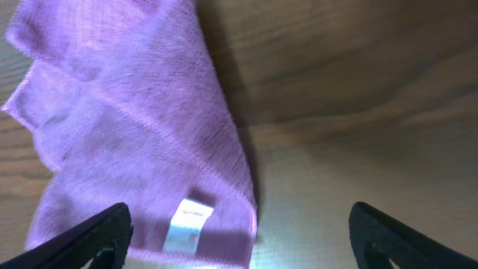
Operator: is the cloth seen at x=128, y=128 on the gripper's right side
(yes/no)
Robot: no
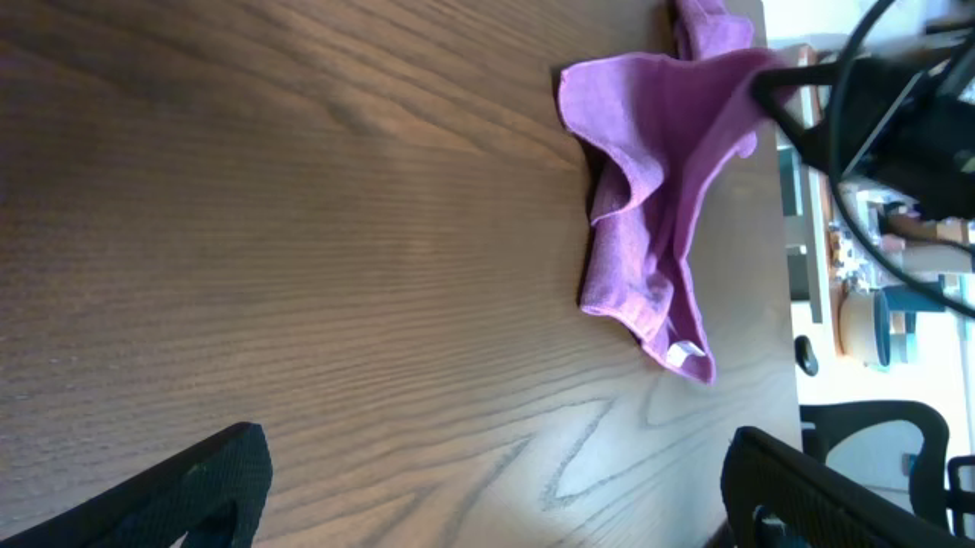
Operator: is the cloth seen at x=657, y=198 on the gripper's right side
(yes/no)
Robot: yes
